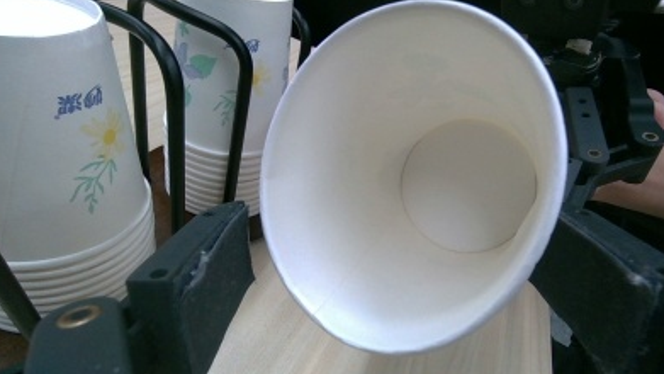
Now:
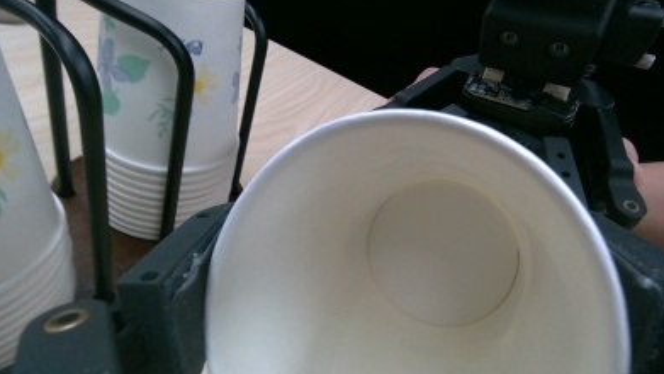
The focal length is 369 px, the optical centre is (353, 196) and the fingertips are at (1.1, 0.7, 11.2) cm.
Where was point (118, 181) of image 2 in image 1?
[188, 166]
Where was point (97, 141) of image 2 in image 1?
[179, 124]
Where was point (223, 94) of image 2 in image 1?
[275, 86]
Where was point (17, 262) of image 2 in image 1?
[118, 225]
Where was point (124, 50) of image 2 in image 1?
[196, 51]
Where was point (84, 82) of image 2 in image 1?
[171, 76]
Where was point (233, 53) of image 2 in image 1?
[283, 50]
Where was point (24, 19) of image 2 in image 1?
[128, 29]
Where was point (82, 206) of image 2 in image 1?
[160, 190]
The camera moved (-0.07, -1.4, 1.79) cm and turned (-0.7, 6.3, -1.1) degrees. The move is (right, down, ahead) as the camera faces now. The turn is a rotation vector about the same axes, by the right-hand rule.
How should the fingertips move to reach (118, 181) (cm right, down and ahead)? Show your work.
In image 1: (188, 166)
Lens distortion: small
Corrected for the turn = (188, 166) rotated by (0.7, -6.3, 1.1) degrees = (137, 156)
Parallax in y = 156 - 181 = -25 px
Pixels from centre = 156 - 196 = -40 px
Depth = (focal length * move down - pixels from centre * move ahead) / parallax = (369 * (-1.4) - (-40) * 1.79) / (-25) = (-516.6 - (-71.6)) / (-25) = -445 / (-25) = 17.8 cm
Right of the camera: about -11.5 cm
Down from the camera: about -0.8 cm
From the fingertips = (right, down, depth) - fingertips = (-11.5, -0.8, 17.8) - (1.1, 0.7, 11.2) = (-12.6, -1.5, 6.6) cm
Between the fingers? no
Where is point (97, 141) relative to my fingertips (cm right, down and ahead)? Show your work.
In image 1: (179, 124)
Lens distortion: small
Corrected for the turn = (179, 124) rotated by (0.7, -6.3, 1.1) degrees = (128, 111)
Parallax in x = 128 - 97 = 31 px
Pixels from centre = 128 - 353 = -225 px
Depth = (focal length * move right - pixels from centre * move ahead) / parallax = (369 * (-0.07) - (-225) * 1.79) / 31 = (-25.83 - (-402.75)) / 31 = 376.92 / 31 = 12.2 cm
Right of the camera = (x - centre x) * depth / focal length = (97 - 353) * 12.2 / 369 = -8.5 cm
Down from the camera = (y - centre y) * depth / focal length = (141 - 196) * 12.2 / 369 = -1.8 cm
From the fingertips = (right, down, depth) - fingertips = (-8.5, -1.8, 12.2) - (1.1, 0.7, 11.2) = (-9.6, -2.5, 1.0) cm
Between the fingers? no
